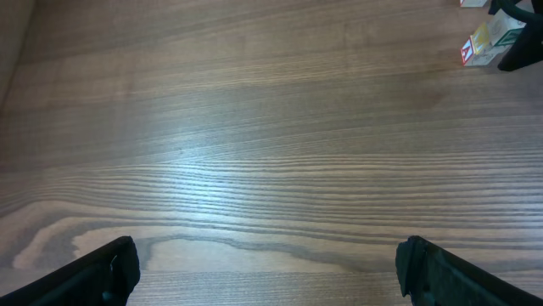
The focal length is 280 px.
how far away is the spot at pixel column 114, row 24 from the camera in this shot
approx. 53.3cm
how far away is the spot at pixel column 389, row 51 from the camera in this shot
approx. 41.2cm
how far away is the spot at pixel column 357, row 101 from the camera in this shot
approx. 39.7cm
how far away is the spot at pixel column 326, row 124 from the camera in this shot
approx. 39.5cm
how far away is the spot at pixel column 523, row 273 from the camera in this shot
approx. 30.3cm
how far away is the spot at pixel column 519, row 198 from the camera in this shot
approx. 32.5cm
